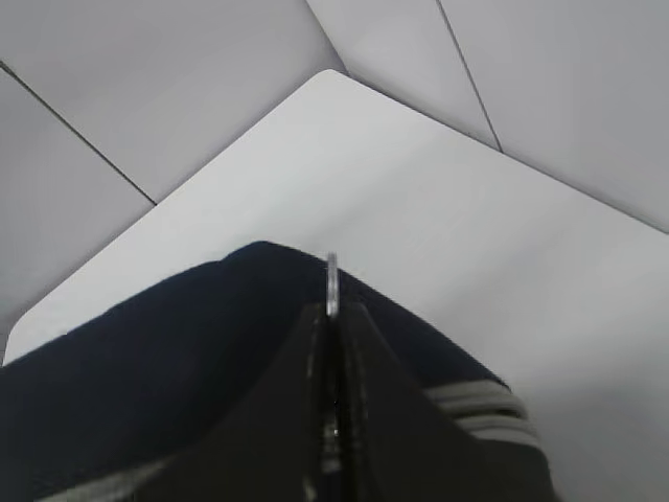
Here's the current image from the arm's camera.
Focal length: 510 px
Q1. Which is closer to the camera if you compare point (x=138, y=61) and point (x=646, y=390)?
A1. point (x=646, y=390)

Q2. Point (x=70, y=48) is how far from the camera?
A2. 65.5 cm

Q3. Estimate the real-world distance between point (x=646, y=390) and point (x=150, y=105).
A3. 67.8 cm

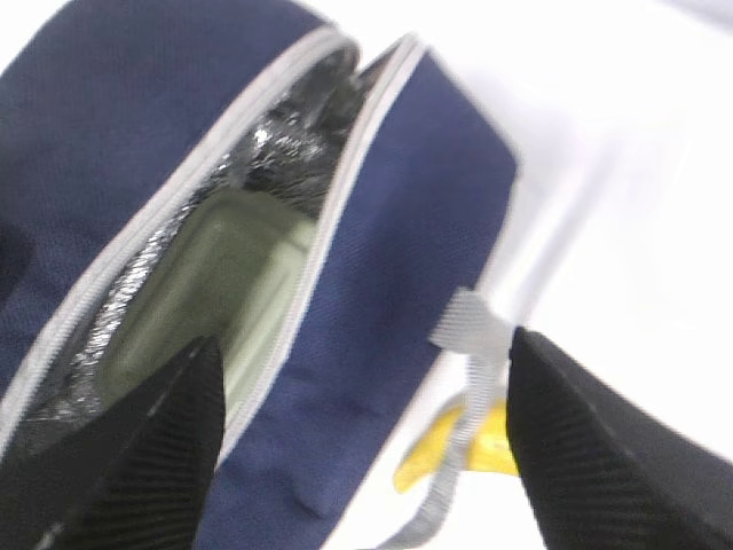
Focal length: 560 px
Q4. Which is closer to the camera if you compare point (x=662, y=177) and point (x=554, y=504)?
A4. point (x=554, y=504)

Q5. Point (x=164, y=504) is how far from the camera?
A5. 8.8 cm

Q6. Estimate the real-world distance between point (x=554, y=504) and point (x=545, y=456).
A6. 0.8 cm

